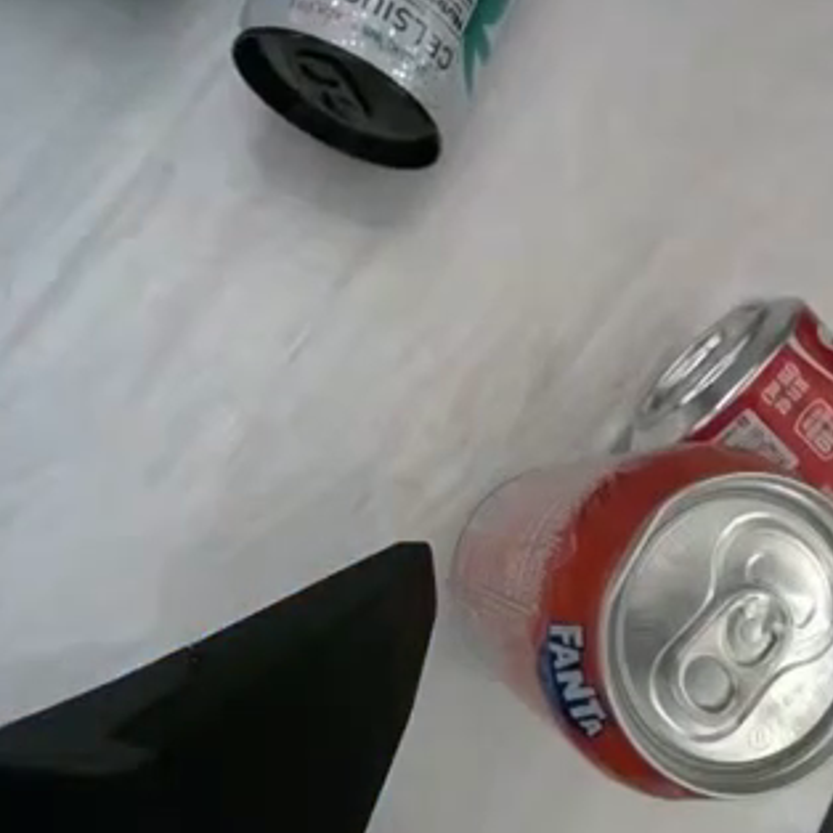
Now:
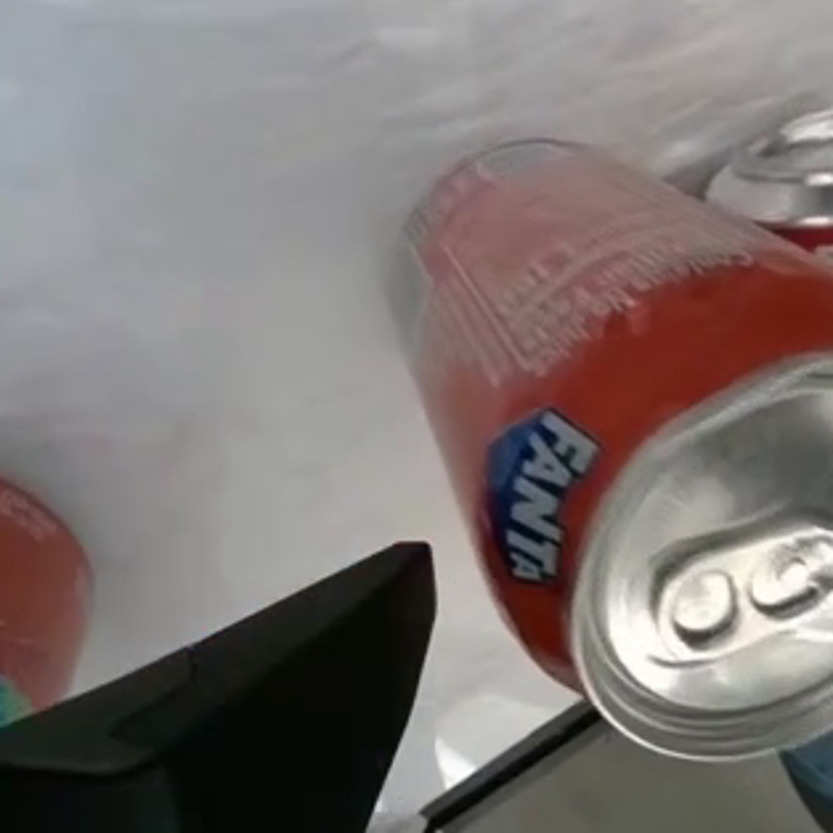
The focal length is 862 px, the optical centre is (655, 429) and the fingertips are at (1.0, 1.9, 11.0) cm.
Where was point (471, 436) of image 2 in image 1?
[529, 675]
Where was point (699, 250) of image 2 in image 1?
[583, 489]
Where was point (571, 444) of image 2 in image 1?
[569, 634]
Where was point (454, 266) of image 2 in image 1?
[481, 592]
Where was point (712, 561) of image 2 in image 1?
[691, 652]
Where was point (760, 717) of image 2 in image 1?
[812, 741]
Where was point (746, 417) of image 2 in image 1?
[654, 553]
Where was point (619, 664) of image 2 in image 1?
[685, 753]
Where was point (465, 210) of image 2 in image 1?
[473, 557]
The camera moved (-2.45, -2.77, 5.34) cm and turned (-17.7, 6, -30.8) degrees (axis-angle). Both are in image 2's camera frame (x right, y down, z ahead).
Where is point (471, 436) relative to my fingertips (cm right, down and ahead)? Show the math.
In image 1: (529, 675)
Lens distortion: small
Without the rotation = (529, 675) rotated by (17.7, -6, 30.8) degrees = (404, 295)
Parallax in y = 295 - 436 = -141 px
Pixels from centre = 295 - 429 = -134 px
Depth = (focal length * move down - pixels from centre * move ahead) / parallax = (862 * (-2.77) - (-134) * 5.34) / (-141) = (-2387.74 - (-715.56)) / (-141) = -1672.18 / (-141) = 11.9 cm
Right of the camera = (x - centre x) * depth / focal length = (471 - 655) * 11.9 / 862 = -2.5 cm
Down from the camera = (y - centre y) * depth / focal length = (436 - 429) * 11.9 / 862 = 0.1 cm
From the fingertips = (right, down, depth) - fingertips = (-2.5, 0.1, 11.9) - (1.0, 1.9, 11.0) = (-3.5, -1.8, 0.9) cm
Between the fingers? maybe
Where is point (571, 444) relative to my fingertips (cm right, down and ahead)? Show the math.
In image 1: (569, 634)
Lens distortion: small
Without the rotation = (569, 634) rotated by (17.7, -6, 30.8) degrees = (459, 280)
Parallax in y = 280 - 444 = -164 px
Pixels from centre = 280 - 429 = -149 px
Depth = (focal length * move down - pixels from centre * move ahead) / parallax = (862 * (-2.77) - (-149) * 5.34) / (-164) = (-2387.74 - (-795.66)) / (-164) = -1592.08 / (-164) = 9.7 cm
Right of the camera = (x - centre x) * depth / focal length = (571 - 655) * 9.7 / 862 = -0.9 cm
Down from the camera = (y - centre y) * depth / focal length = (444 - 429) * 9.7 / 862 = 0.2 cm
From the fingertips = (right, down, depth) - fingertips = (-0.9, 0.2, 9.7) - (1.0, 1.9, 11.0) = (-1.9, -1.7, -1.3) cm
Between the fingers? no
